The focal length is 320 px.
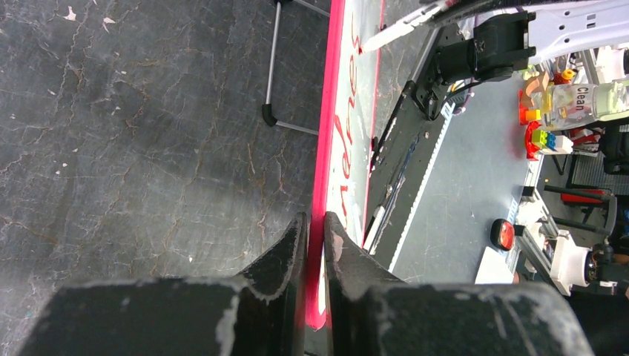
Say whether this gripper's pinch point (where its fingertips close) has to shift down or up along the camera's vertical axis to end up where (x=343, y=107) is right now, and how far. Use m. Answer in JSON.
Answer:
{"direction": "up", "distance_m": 0.055}

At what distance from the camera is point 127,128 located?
10.90 inches

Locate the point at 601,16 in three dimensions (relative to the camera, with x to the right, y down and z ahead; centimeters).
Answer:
(34.6, -20.0, 39.1)

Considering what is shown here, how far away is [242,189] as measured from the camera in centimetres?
34.5

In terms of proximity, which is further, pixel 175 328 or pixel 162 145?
pixel 162 145

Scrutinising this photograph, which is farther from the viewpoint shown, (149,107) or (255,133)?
(255,133)

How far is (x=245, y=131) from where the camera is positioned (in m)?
0.34

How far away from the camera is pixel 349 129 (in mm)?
186

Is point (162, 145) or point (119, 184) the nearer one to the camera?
point (119, 184)

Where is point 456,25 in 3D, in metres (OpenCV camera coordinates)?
(0.254, -0.285, 0.590)

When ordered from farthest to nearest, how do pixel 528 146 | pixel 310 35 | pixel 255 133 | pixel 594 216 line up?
pixel 594 216, pixel 528 146, pixel 310 35, pixel 255 133

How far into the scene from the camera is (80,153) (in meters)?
0.26

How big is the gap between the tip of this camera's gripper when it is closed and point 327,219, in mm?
18

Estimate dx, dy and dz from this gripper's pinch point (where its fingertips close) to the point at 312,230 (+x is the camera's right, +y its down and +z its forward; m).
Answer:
(-0.001, 0.000, -0.030)

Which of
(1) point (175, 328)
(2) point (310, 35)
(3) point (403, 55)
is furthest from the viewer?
(3) point (403, 55)

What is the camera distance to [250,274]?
0.08 m

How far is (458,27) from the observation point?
593mm

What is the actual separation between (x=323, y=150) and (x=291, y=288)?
79 millimetres

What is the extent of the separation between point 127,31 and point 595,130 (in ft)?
14.86

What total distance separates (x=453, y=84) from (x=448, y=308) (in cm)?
63.8

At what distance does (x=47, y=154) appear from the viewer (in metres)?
0.24

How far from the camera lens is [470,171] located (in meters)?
0.65

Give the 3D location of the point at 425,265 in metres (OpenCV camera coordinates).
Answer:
(0.185, 0.150, 0.559)

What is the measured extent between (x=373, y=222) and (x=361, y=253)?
387 mm

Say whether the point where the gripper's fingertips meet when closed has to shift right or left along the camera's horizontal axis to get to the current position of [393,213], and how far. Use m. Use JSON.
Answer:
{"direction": "right", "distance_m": 0.117}

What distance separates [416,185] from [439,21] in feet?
1.16

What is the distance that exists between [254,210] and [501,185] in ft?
2.07
